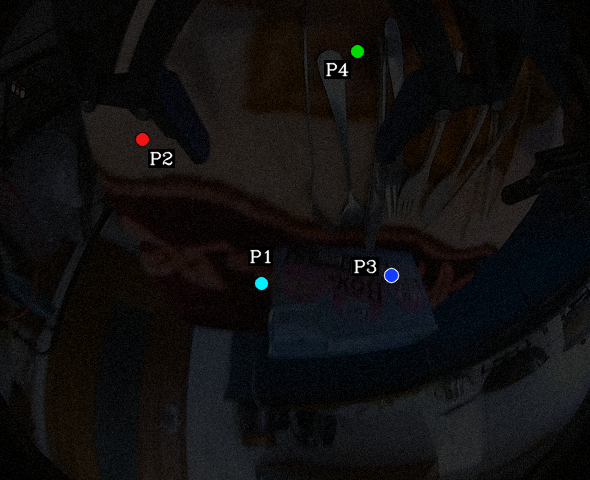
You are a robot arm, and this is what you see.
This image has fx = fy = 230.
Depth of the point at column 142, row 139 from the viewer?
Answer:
about 142 mm
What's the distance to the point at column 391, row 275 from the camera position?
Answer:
about 238 mm
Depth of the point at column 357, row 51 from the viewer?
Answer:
about 109 mm
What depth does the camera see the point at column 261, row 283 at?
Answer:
about 298 mm
